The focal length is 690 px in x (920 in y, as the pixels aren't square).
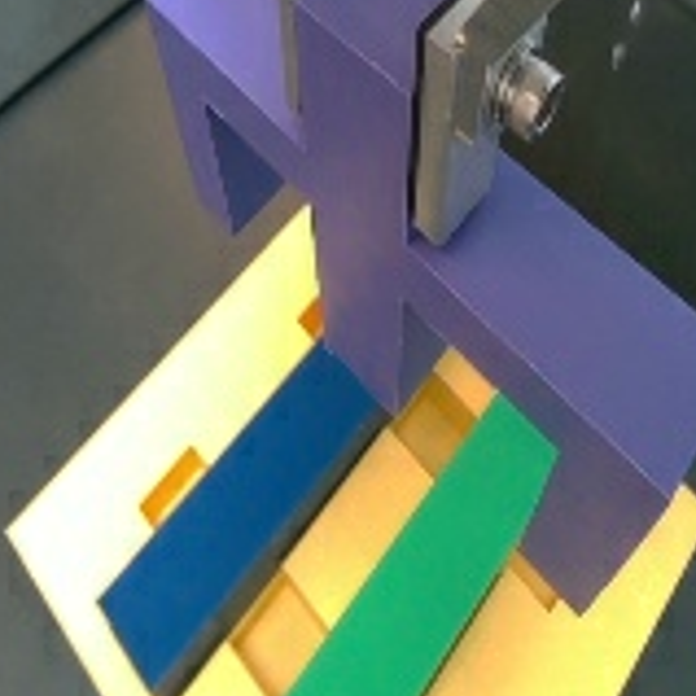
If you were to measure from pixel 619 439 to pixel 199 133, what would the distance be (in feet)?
0.47

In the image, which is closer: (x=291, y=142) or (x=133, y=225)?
(x=291, y=142)

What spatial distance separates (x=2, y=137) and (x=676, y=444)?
0.46 m

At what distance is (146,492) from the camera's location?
1.054 feet

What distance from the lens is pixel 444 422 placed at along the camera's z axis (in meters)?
0.36

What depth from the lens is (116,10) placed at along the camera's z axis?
19.68 inches

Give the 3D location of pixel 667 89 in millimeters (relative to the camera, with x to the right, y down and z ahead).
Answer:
(153, -93, 320)

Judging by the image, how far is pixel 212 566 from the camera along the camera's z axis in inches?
11.13

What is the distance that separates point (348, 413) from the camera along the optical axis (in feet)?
1.00

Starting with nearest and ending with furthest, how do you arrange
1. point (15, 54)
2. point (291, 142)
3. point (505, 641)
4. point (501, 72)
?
point (501, 72) → point (291, 142) → point (505, 641) → point (15, 54)

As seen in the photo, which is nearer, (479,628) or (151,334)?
(479,628)

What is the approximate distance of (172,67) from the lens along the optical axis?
0.20 meters

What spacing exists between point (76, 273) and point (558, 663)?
0.32m

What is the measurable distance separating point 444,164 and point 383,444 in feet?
0.69

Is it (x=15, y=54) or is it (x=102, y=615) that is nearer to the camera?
(x=102, y=615)

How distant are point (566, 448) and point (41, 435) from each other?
1.070 ft

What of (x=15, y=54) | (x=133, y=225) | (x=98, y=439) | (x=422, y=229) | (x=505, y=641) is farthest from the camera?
(x=15, y=54)

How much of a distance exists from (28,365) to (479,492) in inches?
11.61

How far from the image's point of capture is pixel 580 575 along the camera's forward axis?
17.9 cm

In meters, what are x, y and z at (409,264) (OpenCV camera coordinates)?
(0.014, -0.014, 0.155)

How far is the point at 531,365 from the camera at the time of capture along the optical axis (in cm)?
14.0

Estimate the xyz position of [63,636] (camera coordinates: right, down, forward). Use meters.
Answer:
(-0.143, 0.109, 0.351)

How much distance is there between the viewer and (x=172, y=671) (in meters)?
0.28
